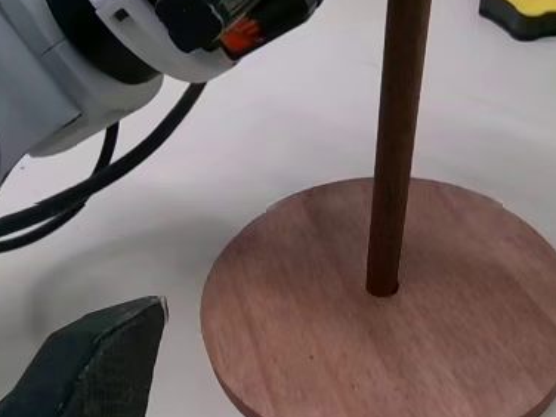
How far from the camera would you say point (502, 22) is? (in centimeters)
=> It's about 41 centimeters away.
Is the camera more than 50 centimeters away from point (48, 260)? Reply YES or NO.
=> NO
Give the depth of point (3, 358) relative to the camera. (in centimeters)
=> The camera is 22 centimeters from point (3, 358).
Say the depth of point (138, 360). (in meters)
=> 0.09 meters, roughly.
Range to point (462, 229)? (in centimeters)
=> Roughly 23 centimeters from the viewpoint.
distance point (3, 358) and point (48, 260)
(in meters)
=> approx 0.05 meters
